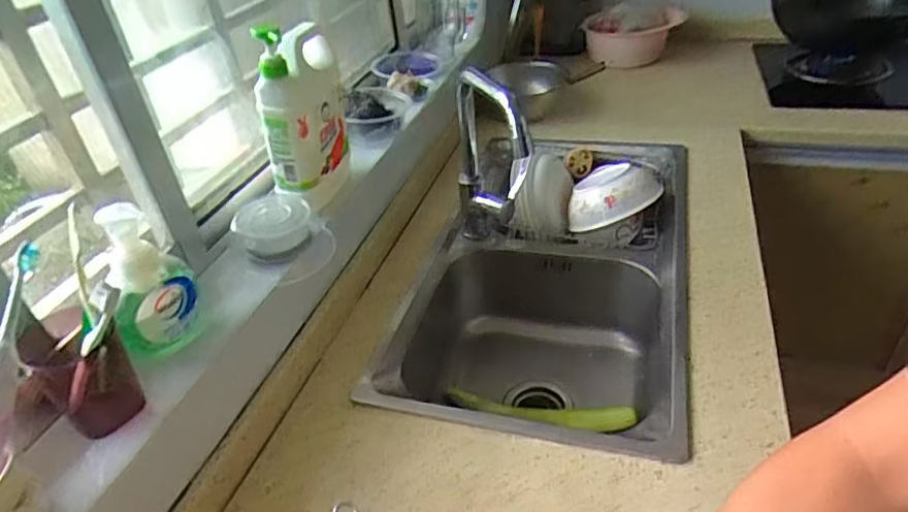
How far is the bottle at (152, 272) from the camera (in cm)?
60.3
